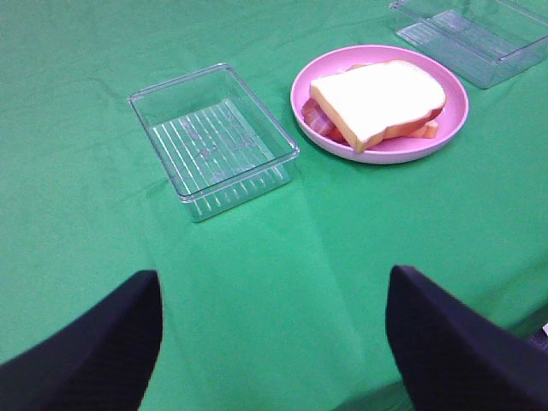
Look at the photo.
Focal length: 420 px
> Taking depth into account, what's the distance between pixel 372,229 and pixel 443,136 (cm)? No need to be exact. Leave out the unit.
15
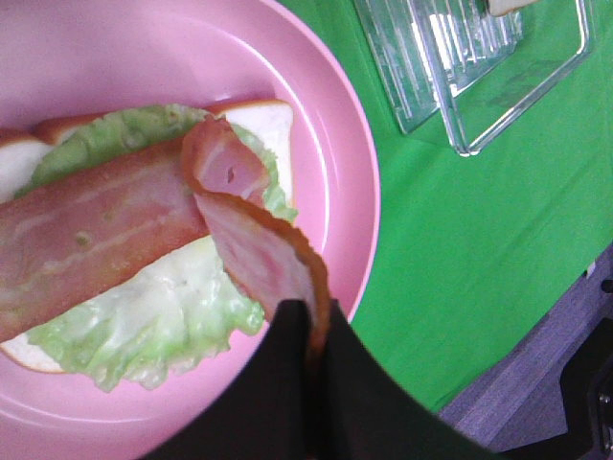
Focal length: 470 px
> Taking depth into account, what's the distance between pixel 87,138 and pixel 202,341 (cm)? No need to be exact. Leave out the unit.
10
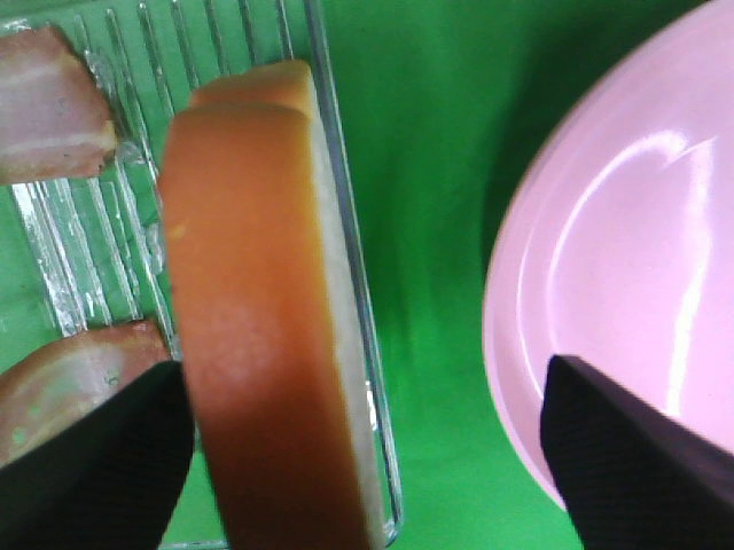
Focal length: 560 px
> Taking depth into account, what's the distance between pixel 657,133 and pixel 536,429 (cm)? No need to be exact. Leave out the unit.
11
